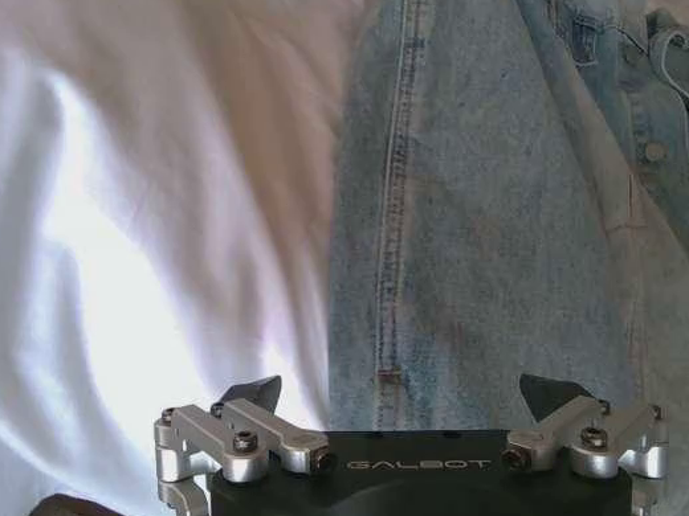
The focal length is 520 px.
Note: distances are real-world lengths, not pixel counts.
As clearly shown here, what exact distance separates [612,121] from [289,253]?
0.343 m

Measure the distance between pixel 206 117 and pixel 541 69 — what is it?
218 millimetres

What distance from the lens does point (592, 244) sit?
0.294 metres

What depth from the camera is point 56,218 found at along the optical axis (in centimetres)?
20.0

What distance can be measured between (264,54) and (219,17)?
3.1 cm

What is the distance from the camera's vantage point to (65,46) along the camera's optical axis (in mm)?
212

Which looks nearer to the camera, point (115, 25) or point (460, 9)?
point (115, 25)

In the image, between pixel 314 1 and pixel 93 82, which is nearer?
pixel 93 82

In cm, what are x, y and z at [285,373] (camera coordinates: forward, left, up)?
(24.0, 2.7, -5.3)

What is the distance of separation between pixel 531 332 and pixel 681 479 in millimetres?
120

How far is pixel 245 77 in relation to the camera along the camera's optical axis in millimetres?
279

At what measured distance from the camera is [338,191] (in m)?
0.283

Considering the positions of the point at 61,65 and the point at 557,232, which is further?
the point at 557,232

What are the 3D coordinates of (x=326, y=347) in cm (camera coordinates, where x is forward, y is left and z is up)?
(24.9, 0.8, -4.3)

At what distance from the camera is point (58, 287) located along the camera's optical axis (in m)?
0.203

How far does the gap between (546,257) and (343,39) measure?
0.646 ft

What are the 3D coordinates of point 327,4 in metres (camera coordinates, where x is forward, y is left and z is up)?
(0.360, 0.011, 0.173)

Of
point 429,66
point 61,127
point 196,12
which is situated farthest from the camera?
point 429,66

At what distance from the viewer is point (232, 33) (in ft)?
0.941

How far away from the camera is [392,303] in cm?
25.7

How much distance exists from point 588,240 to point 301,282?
16.9cm

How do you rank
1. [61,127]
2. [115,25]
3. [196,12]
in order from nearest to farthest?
[61,127] < [115,25] < [196,12]

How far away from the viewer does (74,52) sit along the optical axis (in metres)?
0.213
